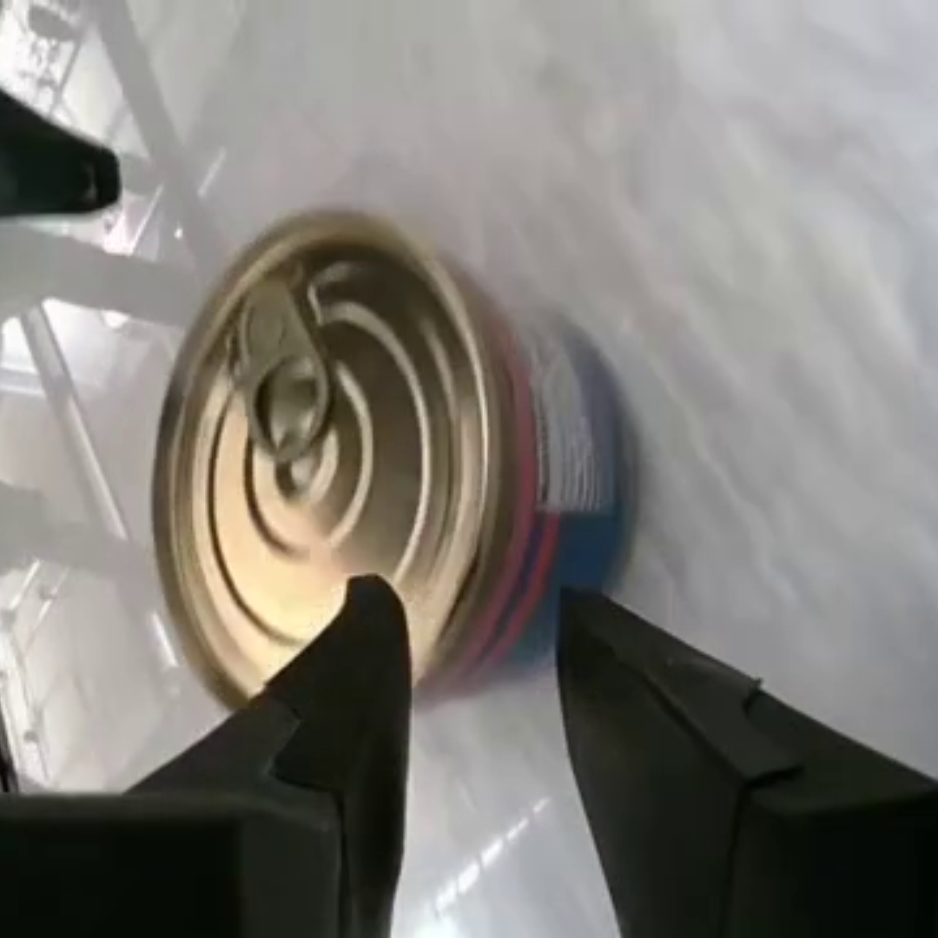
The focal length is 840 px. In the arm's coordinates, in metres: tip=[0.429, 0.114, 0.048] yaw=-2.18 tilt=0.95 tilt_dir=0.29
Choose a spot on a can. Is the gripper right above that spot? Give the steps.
Can: at (389, 441)
Going straight down, the gripper lands at: (666, 616)
Error right in the image ~ -0.022 m
Error up in the image ~ 0.027 m
Image right, in the arm's axes = (cos(yaw), sin(yaw)) = (cos(-2.18), sin(-2.18)) = (-0.572, -0.820)
Image up, in the arm's axes = (-sin(yaw), cos(yaw)) = (0.820, -0.572)
Move = error right * image right + error up * image up = -0.022 * (-0.572, -0.820) + 0.027 * (0.820, -0.572) = (0.035, 0.003) m
Goal = tip + move = (0.429, 0.114) + (0.035, 0.003) = (0.464, 0.117) m
Distance to move = sqrt(0.035**2 + 0.003**2) = 0.035 m
Lined up (within 0.02 m)? 0.035 >= 0.02, so no
